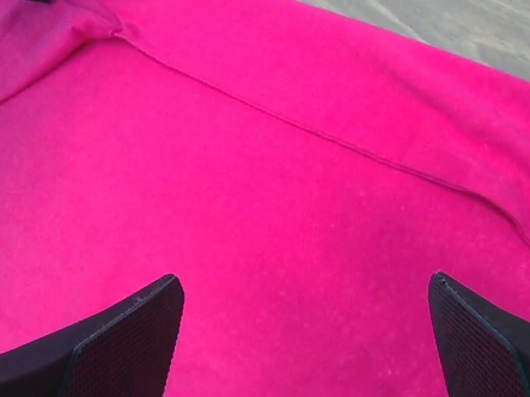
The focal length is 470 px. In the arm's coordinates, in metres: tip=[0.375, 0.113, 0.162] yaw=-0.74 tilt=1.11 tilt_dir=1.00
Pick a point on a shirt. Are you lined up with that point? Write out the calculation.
Shirt: at (294, 172)
Where the gripper would land if lowered vertically: (387, 302)
Error right in the picture ≈ -0.060 m
Error up in the picture ≈ 0.088 m
Picture right, in the arm's axes = (cos(yaw), sin(yaw)) = (cos(-0.74), sin(-0.74)) = (0.738, -0.674)
Picture up, in the arm's axes = (-sin(yaw), cos(yaw)) = (0.674, 0.738)
Move = error right · picture right + error up · picture up = -0.060 · (0.738, -0.674) + 0.088 · (0.674, 0.738) = (0.015, 0.105) m
New position = tip + move = (0.375, 0.113) + (0.015, 0.105) = (0.390, 0.218) m
Length of the move = √(0.015² + 0.105²) = 0.106 m
Lined up (within 0.02 m)? 0.106 ≥ 0.02, so no
